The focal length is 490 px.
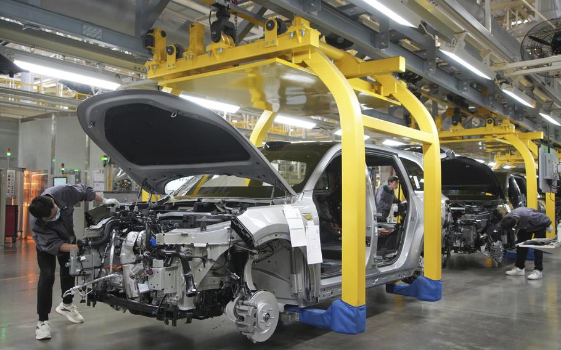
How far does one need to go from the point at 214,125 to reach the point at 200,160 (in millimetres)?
774

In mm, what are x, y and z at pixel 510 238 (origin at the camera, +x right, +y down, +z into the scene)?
(4226, 1160, 9008)

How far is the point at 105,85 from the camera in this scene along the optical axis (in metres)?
7.00

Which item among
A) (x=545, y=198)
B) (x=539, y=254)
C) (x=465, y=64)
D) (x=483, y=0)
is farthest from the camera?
(x=545, y=198)

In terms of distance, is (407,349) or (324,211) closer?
(407,349)

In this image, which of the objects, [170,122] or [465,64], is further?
[465,64]

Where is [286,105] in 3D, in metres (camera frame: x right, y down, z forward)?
(0.08, -0.93, 6.54)

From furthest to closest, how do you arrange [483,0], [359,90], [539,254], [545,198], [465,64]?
[545,198] > [483,0] > [539,254] > [465,64] > [359,90]

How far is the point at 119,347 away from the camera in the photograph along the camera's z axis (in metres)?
4.13

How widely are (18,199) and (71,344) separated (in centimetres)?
1018

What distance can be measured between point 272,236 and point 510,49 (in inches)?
226

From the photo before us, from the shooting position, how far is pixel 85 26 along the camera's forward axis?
4.84m

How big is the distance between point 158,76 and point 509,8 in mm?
7363

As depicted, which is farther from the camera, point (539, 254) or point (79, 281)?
point (539, 254)

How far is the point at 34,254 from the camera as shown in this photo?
33.2ft

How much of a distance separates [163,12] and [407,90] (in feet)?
10.2

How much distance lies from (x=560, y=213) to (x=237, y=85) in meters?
12.4

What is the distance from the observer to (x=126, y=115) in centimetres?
379

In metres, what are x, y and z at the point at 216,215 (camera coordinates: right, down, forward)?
(-0.46, 0.30, 3.55)

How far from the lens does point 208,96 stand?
6.27 meters

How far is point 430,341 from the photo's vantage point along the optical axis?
171 inches

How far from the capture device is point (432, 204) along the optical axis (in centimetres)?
566

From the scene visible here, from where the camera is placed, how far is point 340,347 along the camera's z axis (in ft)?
13.7
